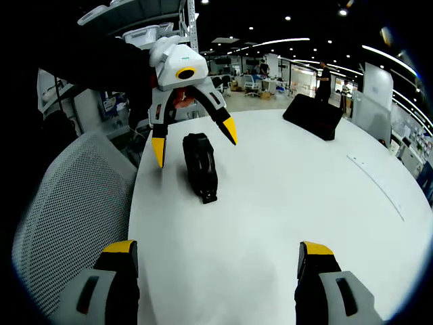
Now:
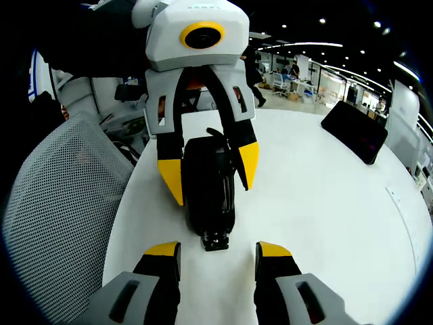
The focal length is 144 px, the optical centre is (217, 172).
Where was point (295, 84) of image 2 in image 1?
[266, 83]
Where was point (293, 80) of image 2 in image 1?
[263, 79]
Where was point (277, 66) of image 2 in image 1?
[247, 67]
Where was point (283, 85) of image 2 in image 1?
[255, 85]
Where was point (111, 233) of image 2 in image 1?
[131, 212]
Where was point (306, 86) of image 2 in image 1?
[277, 83]
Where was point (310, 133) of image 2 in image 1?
[274, 125]
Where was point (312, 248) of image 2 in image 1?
[275, 196]
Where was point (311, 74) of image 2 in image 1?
[281, 70]
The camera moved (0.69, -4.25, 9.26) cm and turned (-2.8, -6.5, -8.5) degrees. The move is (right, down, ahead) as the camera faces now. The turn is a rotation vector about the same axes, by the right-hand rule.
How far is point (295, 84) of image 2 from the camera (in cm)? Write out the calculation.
Same point in image 1: (266, 83)
Lens distortion: too large to triangulate
Depth ≈ 318.7 cm
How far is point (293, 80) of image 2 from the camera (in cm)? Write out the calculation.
Same point in image 1: (263, 79)
Lens distortion: too large to triangulate
Depth ≈ 322.8 cm
